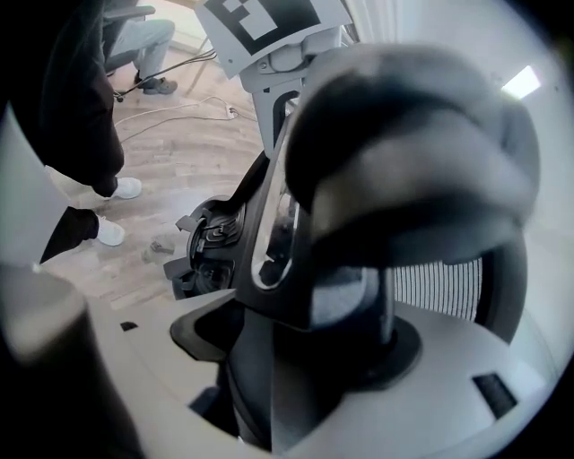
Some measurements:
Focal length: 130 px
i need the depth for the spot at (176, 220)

27.9 inches

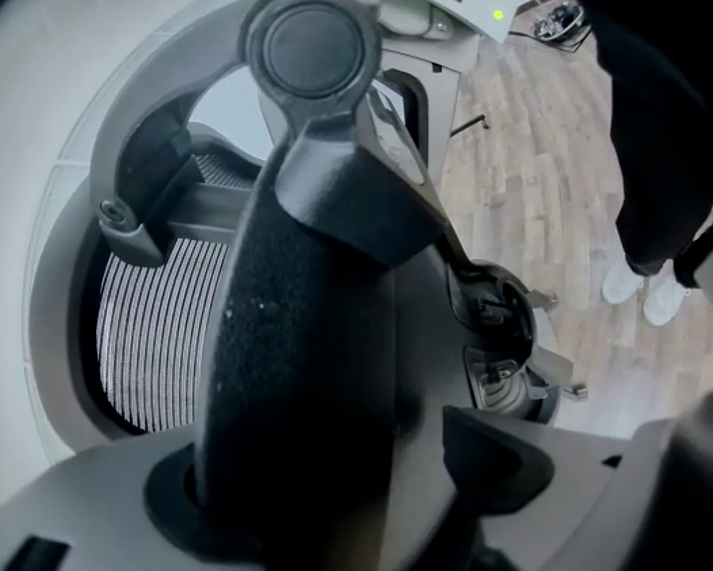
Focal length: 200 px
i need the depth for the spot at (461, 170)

47.5 inches

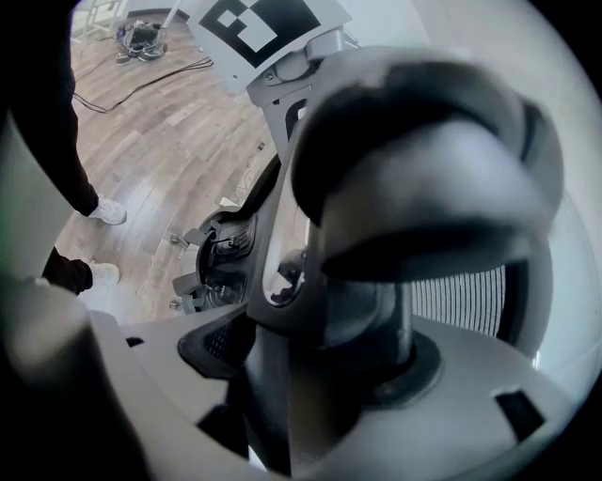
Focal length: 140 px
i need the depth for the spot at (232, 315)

3.6 inches

